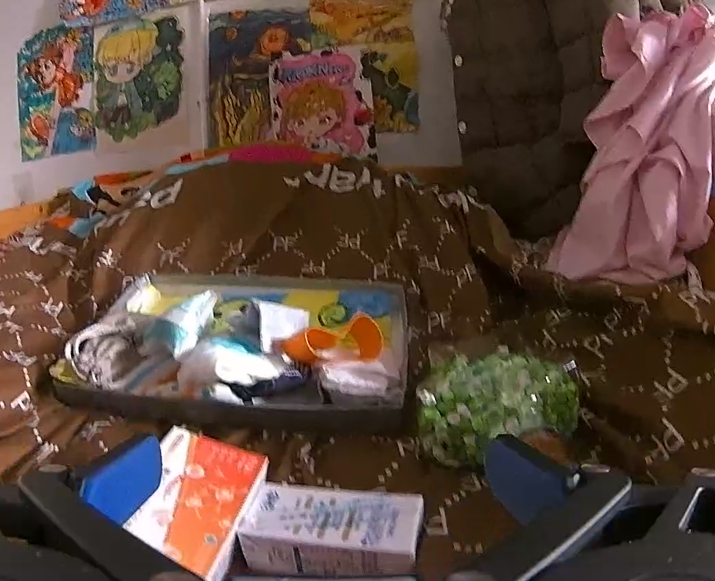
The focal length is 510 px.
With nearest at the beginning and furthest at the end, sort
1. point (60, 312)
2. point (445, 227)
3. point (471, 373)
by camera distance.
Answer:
1. point (471, 373)
2. point (60, 312)
3. point (445, 227)

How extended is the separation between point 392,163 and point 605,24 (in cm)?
66.4

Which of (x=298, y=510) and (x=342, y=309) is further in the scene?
(x=342, y=309)

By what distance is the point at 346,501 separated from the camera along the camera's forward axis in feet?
1.003

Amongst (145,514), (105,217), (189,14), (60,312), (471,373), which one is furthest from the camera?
(189,14)

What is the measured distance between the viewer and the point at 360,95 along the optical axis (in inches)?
45.97

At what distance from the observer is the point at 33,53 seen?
1.073m

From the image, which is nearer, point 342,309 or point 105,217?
point 342,309

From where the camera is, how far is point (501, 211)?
0.861 meters

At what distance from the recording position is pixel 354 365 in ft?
1.528

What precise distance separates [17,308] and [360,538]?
535 mm

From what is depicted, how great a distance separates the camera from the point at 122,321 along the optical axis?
0.518 metres

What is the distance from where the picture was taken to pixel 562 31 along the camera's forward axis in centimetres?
71.4

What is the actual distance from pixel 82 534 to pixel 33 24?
59.81 inches

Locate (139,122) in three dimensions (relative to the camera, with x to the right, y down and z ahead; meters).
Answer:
(-0.545, -0.432, 1.152)

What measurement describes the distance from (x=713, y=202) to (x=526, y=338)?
11.10 inches

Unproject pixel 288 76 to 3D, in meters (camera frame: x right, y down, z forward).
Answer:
(-0.161, -0.522, 1.149)

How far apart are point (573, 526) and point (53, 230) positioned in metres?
1.038

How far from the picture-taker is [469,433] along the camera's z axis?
1.186 ft

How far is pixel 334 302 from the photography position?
2.078 feet

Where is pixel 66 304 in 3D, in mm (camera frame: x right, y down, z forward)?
(-404, 16, 622)

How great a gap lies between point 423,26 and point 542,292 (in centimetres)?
88.0
